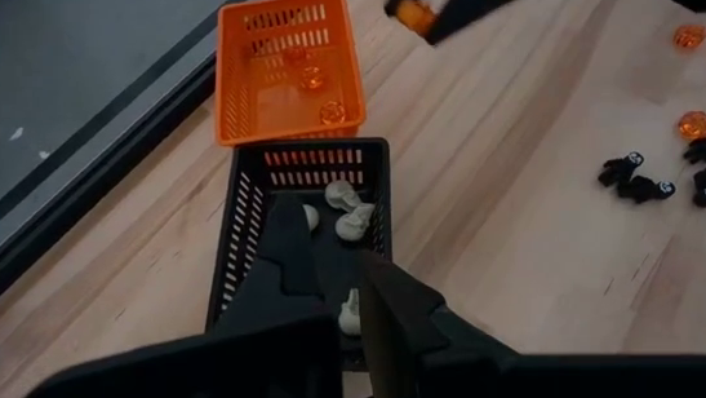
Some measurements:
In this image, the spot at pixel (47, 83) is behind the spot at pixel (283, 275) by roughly one hundred fifty-five centimetres.
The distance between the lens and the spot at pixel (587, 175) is thirty-four centimetres.
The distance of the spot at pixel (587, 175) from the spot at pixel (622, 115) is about seven centimetres.
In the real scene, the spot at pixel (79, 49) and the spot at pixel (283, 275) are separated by two hundred nine centimetres, point to point.
